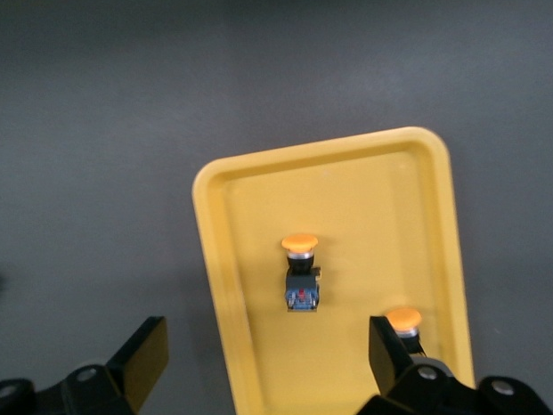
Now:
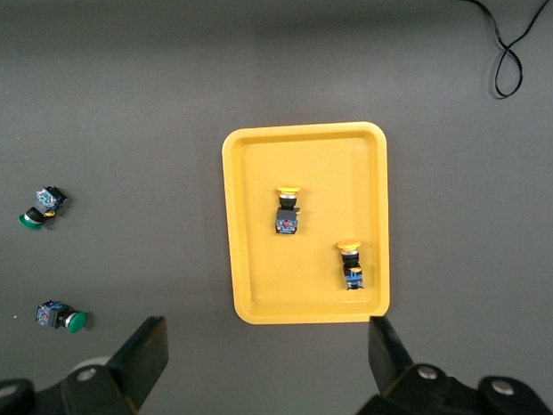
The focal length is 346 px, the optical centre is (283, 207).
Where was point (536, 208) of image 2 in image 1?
out of view
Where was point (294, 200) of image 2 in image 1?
[310, 260]
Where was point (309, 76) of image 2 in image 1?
[313, 66]
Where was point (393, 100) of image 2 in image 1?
[449, 87]
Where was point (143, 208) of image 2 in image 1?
[98, 283]
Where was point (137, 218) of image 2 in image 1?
[92, 298]
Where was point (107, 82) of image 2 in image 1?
[27, 112]
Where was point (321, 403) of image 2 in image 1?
out of view
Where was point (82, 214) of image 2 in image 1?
[18, 297]
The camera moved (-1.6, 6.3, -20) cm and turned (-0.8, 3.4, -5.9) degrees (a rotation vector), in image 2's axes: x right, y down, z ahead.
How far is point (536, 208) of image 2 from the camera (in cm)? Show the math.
Same point in image 1: out of view, so can't triangulate
Depth ≈ 57.0 cm
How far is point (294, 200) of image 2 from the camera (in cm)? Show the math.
Same point in image 1: (310, 260)
Lens distortion: small
Without the rotation = (310, 260) rotated by (0.8, -3.4, 5.9) degrees = (284, 256)
Shift in y = 256 - 200 = 56 px
Pixels from centre = 256 - 207 = 49 px
Depth = (focal length × move down - pixels from centre × move ahead) / shift = (346 × 6.3 - 49 × (-20)) / 56 = (2179.8 - (-980)) / 56 = 3159.8 / 56 = 56.4 cm
